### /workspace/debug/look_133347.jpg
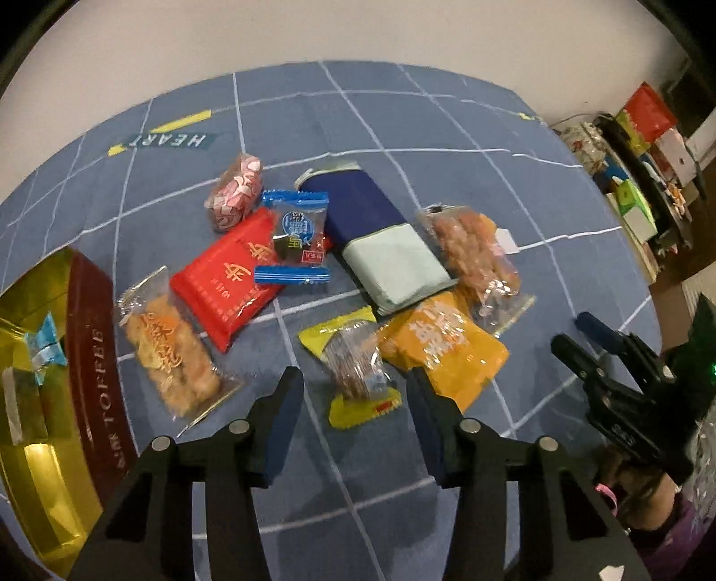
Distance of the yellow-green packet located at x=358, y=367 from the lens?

The depth of the yellow-green packet located at x=358, y=367 is 5.4 inches.

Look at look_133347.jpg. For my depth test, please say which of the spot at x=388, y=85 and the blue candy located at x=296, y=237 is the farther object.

Between the spot at x=388, y=85 and the blue candy located at x=296, y=237, the one lying at greater depth is the spot at x=388, y=85.

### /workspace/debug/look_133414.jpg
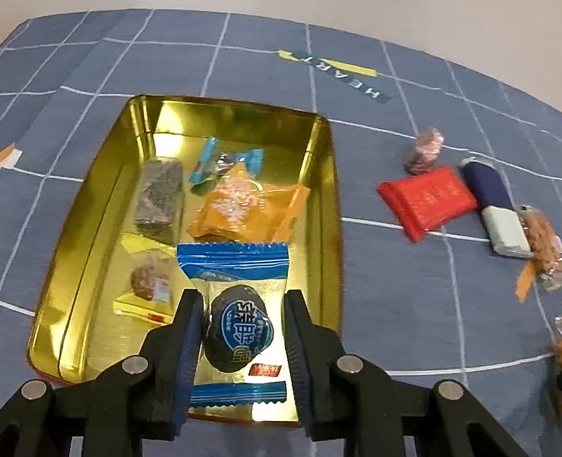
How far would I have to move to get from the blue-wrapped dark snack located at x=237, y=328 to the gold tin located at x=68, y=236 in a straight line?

Measured point to point, the blue-wrapped dark snack located at x=237, y=328 and the gold tin located at x=68, y=236 are 5.8 inches apart.

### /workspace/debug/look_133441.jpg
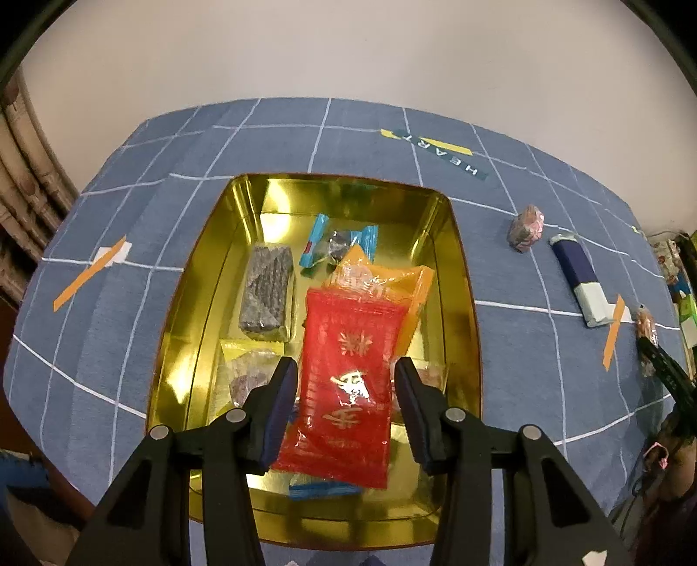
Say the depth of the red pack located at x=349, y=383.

From where the picture was taken, the red pack located at x=349, y=383 is about 5.0 inches away.

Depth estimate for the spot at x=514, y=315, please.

The spot at x=514, y=315 is at a depth of 7.9 inches.

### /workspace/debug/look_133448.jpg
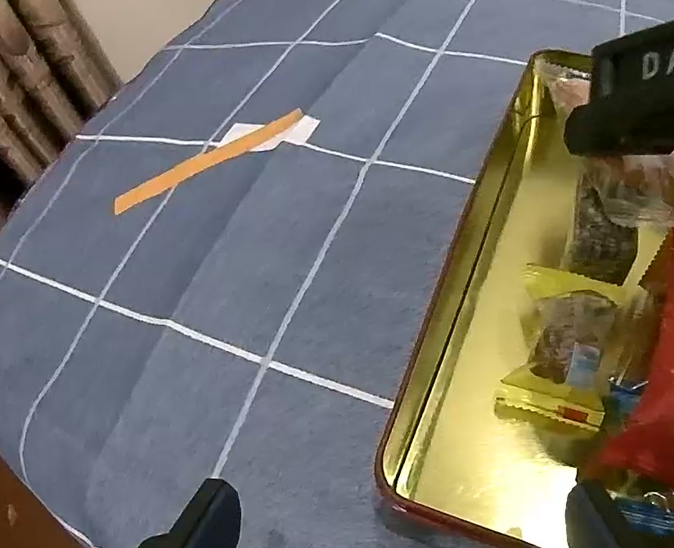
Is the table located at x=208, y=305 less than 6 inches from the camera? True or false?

False

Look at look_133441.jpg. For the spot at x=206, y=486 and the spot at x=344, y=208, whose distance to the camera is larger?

Comparing the spot at x=344, y=208 and the spot at x=206, y=486, the more distant object is the spot at x=344, y=208.

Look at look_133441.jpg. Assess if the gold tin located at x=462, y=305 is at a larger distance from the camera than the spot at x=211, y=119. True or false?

False

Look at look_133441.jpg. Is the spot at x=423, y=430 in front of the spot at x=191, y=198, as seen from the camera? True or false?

True

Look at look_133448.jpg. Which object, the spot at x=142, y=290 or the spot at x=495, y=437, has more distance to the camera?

Comparing the spot at x=142, y=290 with the spot at x=495, y=437, the object at greater depth is the spot at x=142, y=290.

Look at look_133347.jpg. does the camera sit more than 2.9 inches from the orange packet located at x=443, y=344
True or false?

True

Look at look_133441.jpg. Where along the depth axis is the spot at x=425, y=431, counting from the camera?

The z-distance from the camera to the spot at x=425, y=431 is 2.7 inches.

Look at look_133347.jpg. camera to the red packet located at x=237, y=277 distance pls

Looking through the camera, the red packet located at x=237, y=277 is about 5.9 inches away.

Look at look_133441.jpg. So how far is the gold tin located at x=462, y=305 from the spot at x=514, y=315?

The straight-line distance between the gold tin located at x=462, y=305 and the spot at x=514, y=315 is 3.4 inches.

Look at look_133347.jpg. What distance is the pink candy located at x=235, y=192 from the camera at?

The camera is separated from the pink candy located at x=235, y=192 by 6.0 inches.

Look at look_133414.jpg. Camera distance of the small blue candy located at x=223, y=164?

The picture puts the small blue candy located at x=223, y=164 at a depth of 10.3 inches.

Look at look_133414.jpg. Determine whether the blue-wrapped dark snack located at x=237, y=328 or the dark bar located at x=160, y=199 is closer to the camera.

Out of the blue-wrapped dark snack located at x=237, y=328 and the dark bar located at x=160, y=199, closest to the camera is the blue-wrapped dark snack.

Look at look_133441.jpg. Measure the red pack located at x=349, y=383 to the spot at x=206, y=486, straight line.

Between the red pack located at x=349, y=383 and the spot at x=206, y=486, the distance is 3.5 inches.

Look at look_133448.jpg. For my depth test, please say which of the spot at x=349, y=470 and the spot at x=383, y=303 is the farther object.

Of the spot at x=349, y=470 and the spot at x=383, y=303, the more distant from the viewpoint is the spot at x=383, y=303.

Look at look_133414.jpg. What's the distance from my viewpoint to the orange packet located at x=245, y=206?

The estimated depth of the orange packet located at x=245, y=206 from the camera is 9.3 inches.

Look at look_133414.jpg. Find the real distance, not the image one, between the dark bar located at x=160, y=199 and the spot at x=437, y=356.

Measured in 3D, the distance from the dark bar located at x=160, y=199 to the spot at x=437, y=356 is 9.4 inches.

